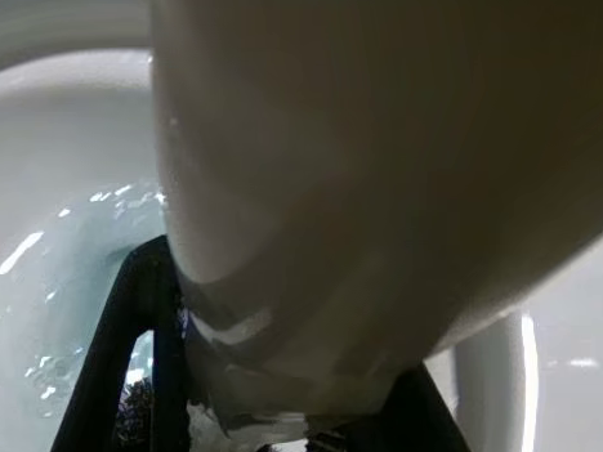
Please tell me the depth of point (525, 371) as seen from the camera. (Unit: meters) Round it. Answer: About 0.29 m.
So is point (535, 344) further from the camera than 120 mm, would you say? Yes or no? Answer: yes
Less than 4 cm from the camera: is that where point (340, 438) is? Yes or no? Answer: no
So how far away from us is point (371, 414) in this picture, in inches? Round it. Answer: Approximately 4 in.
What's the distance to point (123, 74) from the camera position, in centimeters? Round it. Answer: Close to 35 cm.
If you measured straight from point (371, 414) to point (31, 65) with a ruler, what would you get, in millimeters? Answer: Close to 291 mm.
